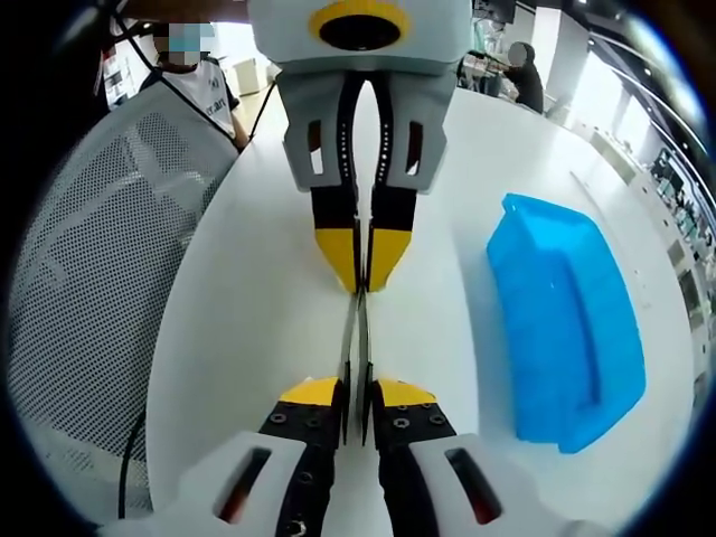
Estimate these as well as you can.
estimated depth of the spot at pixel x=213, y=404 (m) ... 0.108
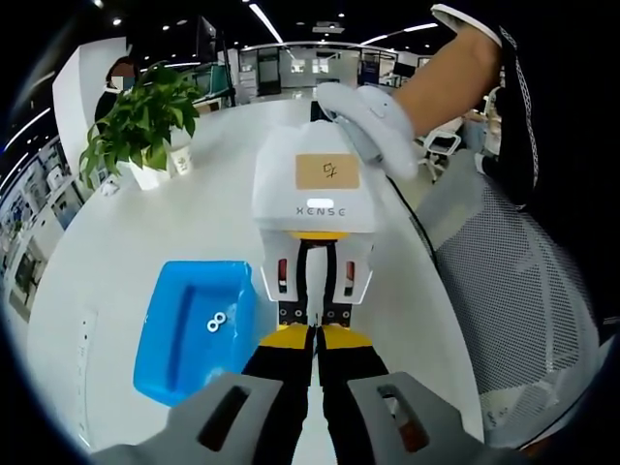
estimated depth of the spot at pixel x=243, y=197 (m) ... 0.390
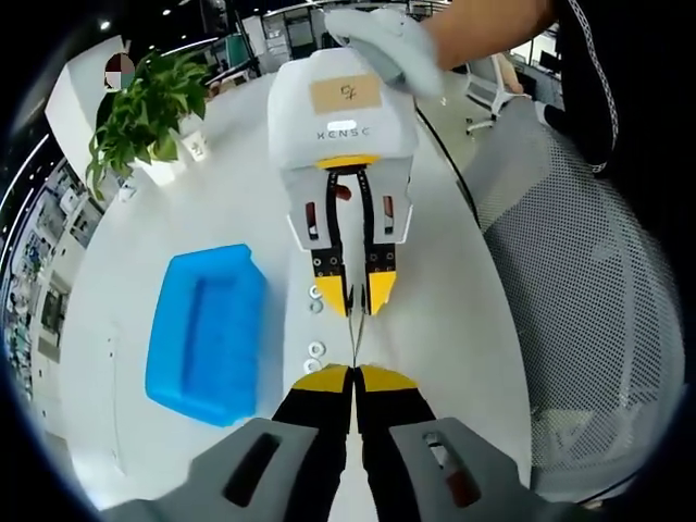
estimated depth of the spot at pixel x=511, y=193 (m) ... 0.241
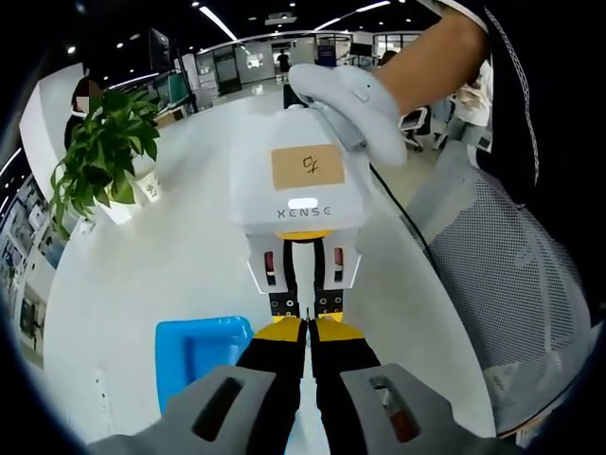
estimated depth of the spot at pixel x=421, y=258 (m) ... 0.259
